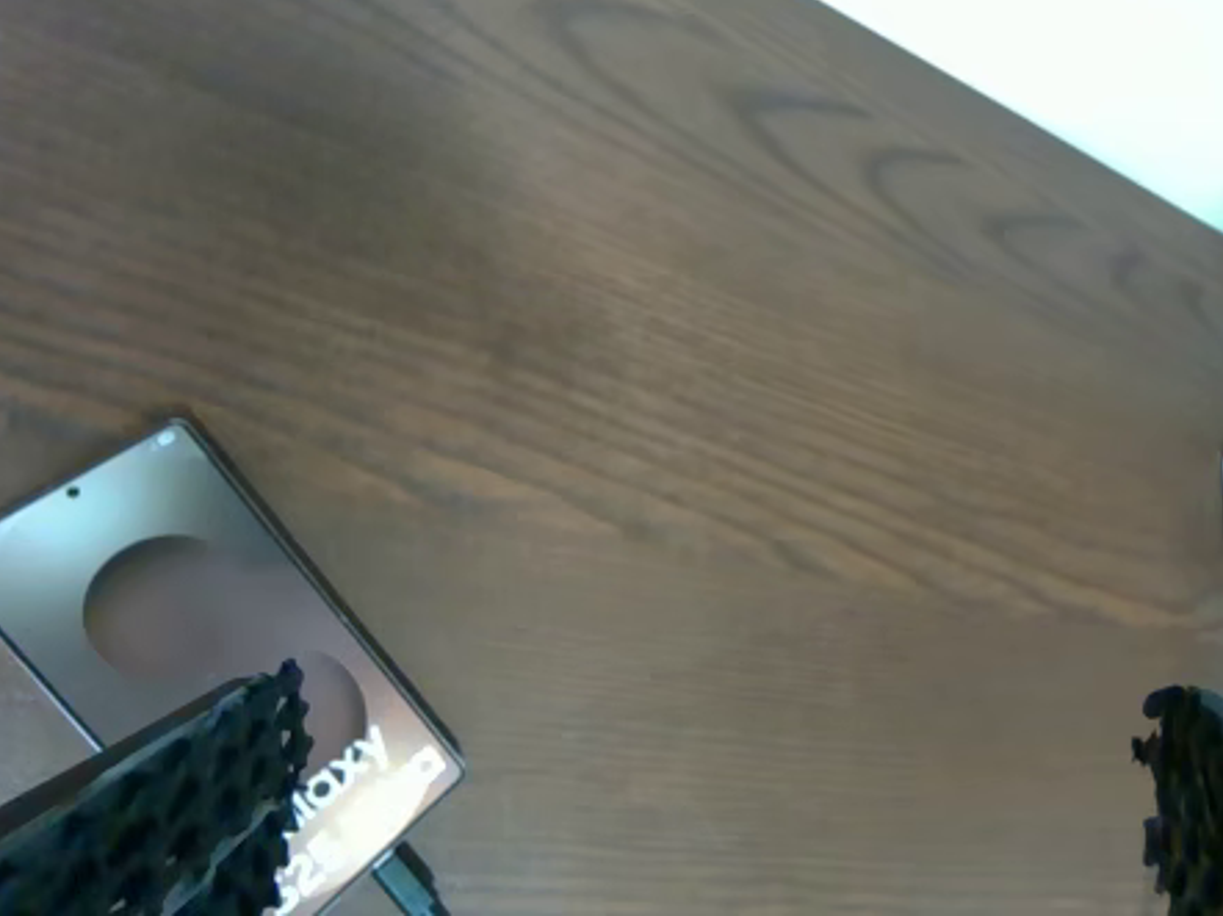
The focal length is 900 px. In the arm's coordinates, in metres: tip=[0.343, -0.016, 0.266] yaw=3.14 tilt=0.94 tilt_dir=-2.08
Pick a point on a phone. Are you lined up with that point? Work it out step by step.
Phone: at (139, 579)
Going straight down, the gripper lands at: (307, 725)
Offset right in the image ≈ -0.058 m
Offset up in the image ≈ 0.044 m
Image right, in the arm's axes = (cos(yaw), sin(yaw)) = (cos(3.14), sin(3.14)) = (-1.000, 0.002)
Image up, in the arm's axes = (-sin(yaw), cos(yaw)) = (-0.002, -1.000)
Move = offset right × image right + offset up × image up = -0.058 × (-1.000, 0.002) + 0.044 × (-0.002, -1.000) = (0.058, -0.044) m
Target = tip + move = (0.343, -0.016) + (0.058, -0.044) = (0.401, -0.060) m
Distance to move = √(0.058² + (-0.044)²) = 0.073 m
Lined up (within 0.02 m)? 0.073 ≥ 0.02, so no
